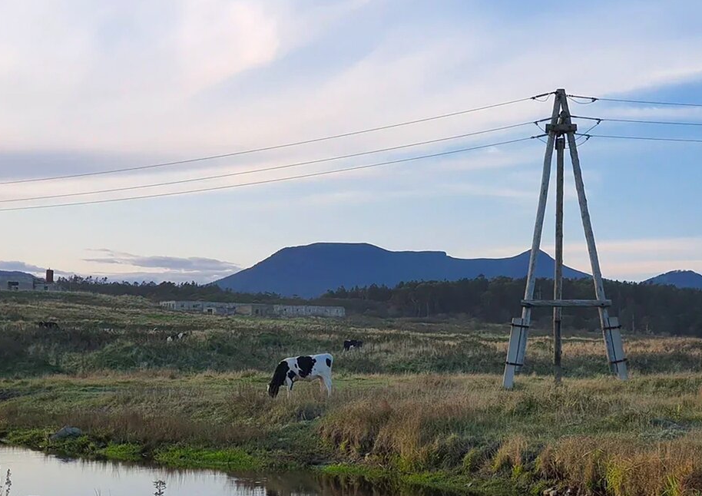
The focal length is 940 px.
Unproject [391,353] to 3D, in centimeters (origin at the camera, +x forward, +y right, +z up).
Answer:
(4270, 184, -484)

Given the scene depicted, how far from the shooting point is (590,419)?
61.9 ft

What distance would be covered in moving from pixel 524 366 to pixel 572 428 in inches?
814

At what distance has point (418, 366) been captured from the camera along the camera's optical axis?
4003 centimetres

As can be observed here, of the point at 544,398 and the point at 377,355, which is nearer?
the point at 544,398

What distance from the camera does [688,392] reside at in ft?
73.2

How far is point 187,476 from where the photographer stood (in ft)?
61.7

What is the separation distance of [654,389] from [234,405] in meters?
10.6

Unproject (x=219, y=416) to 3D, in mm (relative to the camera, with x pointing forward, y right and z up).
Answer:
(23930, -3393, -4346)

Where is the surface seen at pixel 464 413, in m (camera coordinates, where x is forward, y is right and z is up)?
(19.88, 2.41, -3.53)

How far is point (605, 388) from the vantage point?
23334 millimetres

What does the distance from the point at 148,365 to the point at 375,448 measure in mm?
24075

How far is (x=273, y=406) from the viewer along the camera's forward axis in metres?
23.6

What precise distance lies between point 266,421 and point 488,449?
6.78 metres

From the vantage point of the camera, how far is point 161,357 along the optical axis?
4292 centimetres

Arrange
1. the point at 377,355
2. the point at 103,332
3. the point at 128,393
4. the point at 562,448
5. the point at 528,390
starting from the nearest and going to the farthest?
the point at 562,448 < the point at 528,390 < the point at 128,393 < the point at 377,355 < the point at 103,332

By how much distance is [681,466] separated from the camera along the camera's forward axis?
1399 centimetres

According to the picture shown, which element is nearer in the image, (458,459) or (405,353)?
(458,459)

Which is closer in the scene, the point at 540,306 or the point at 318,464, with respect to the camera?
the point at 318,464

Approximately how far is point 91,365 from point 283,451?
75.3 ft

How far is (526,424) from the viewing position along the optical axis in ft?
62.4

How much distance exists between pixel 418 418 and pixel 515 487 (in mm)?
3375

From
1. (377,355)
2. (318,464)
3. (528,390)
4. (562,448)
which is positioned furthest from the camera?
(377,355)
